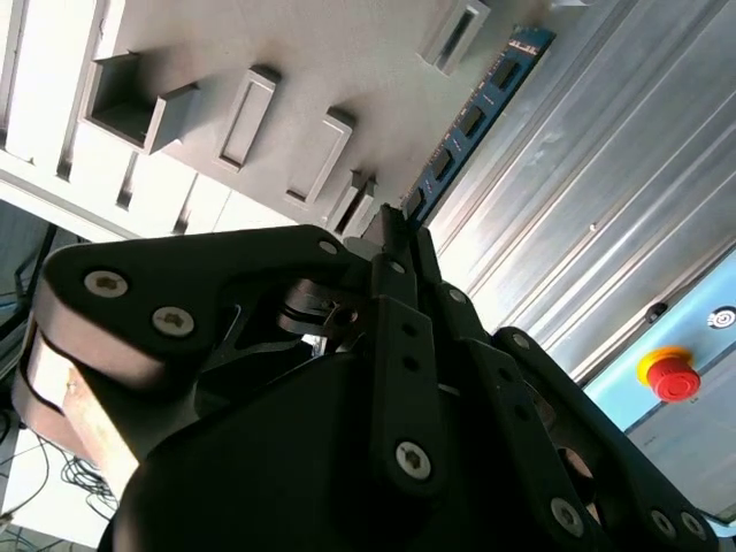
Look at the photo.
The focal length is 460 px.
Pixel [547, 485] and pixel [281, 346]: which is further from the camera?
pixel [281, 346]
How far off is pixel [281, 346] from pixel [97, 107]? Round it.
0.20 m
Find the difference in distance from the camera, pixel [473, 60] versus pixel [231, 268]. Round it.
0.15 m
